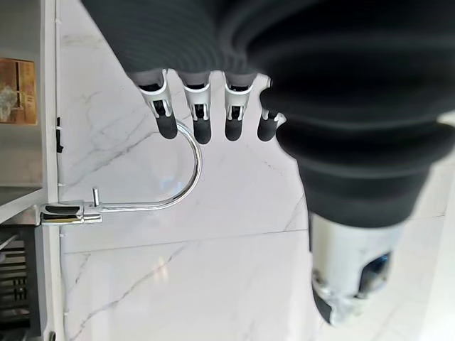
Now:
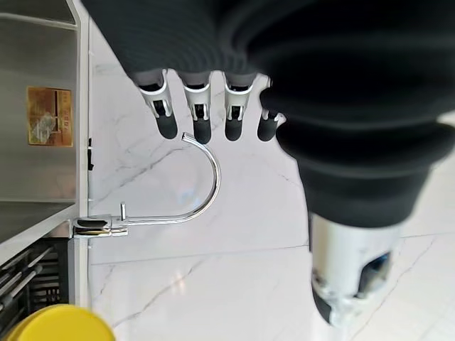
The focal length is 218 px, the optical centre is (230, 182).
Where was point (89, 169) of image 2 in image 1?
[58, 151]
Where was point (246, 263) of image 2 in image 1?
[228, 249]
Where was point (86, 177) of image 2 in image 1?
[55, 160]
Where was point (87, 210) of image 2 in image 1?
[58, 196]
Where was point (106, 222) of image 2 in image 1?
[78, 208]
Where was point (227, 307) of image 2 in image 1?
[209, 293]
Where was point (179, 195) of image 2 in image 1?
[159, 181]
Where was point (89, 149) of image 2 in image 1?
[57, 129]
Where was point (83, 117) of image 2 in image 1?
[49, 93]
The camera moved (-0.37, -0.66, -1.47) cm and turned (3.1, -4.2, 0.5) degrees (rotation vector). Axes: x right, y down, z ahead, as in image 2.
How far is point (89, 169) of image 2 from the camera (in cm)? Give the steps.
In image 1: (58, 151)
Lens distortion: small
With the camera's turn undone = (58, 151) rotated by (-3.1, 4.2, -0.5) degrees = (83, 166)
Shift in x = 83 − 89 = -6 px, too small to triangulate
Estimated depth ≈ 54.5 cm
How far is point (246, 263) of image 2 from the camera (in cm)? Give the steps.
In image 1: (228, 249)
Lens distortion: small
With the camera's turn undone = (228, 249) rotated by (-3.1, 4.2, -0.5) degrees = (245, 262)
Shift in x = 245 − 246 = -1 px, too small to triangulate
Estimated depth ≈ 72.0 cm
